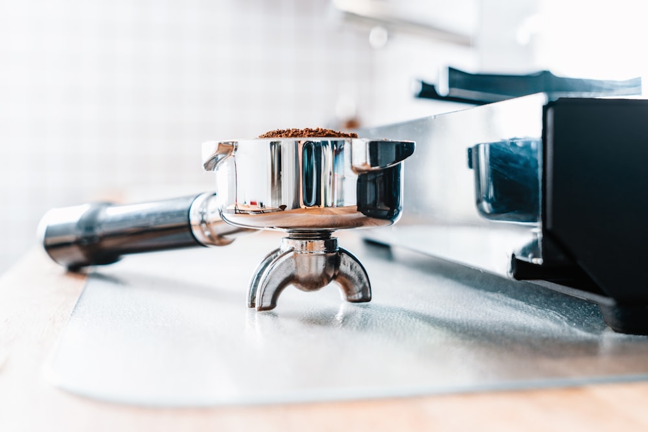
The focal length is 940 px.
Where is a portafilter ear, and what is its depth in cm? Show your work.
Pixel: (378, 153)
Edges: (351, 157), (413, 149)
Span in the image = √((413 − 351)² + (157 − 149)²) = 63 px
Actual span ≈ 2.1 cm
Distance = focal length × actual span / span in the image = 940 × 2.1 / 63 = 31.3 cm
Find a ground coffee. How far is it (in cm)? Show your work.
Pixel: (306, 133)
Edges: (260, 135), (357, 134)
Span in the image = √((357 − 260)² + (135 − 134)²) = 97 px
Actual span ≈ 3.3 cm
Distance = focal length × actual span / span in the image = 940 × 3.3 / 97 = 32.0 cm
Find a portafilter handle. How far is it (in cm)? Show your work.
Pixel: (133, 229)
Edges: (40, 237), (252, 229)
Span in the image = √((252 − 40)² + (237 − 229)²) = 212 px
Actual span ≈ 9.1 cm
Distance = focal length × actual span / span in the image = 940 × 9.1 / 212 = 40.3 cm
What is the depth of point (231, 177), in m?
0.32
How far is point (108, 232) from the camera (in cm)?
40.5
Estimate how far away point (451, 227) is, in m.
0.35
